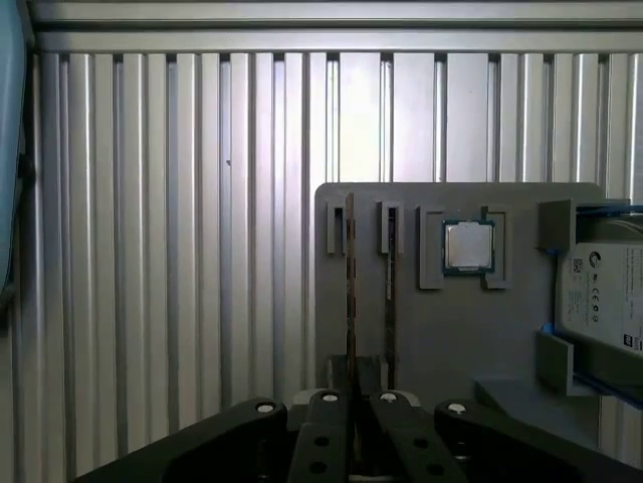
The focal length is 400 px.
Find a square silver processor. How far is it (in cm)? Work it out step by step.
Position in the image: (467, 238)
Endpoints: (468, 221), (468, 271)
Span in pixels = 271 - 221 = 50 px
Actual span ≈ 3.4 cm
Distance = focal length * actual span / span in pixels = 400 * 3.4 / 50 = 27.2 cm
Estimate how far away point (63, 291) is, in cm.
29.6
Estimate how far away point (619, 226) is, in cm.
21.9
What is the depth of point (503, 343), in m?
0.285
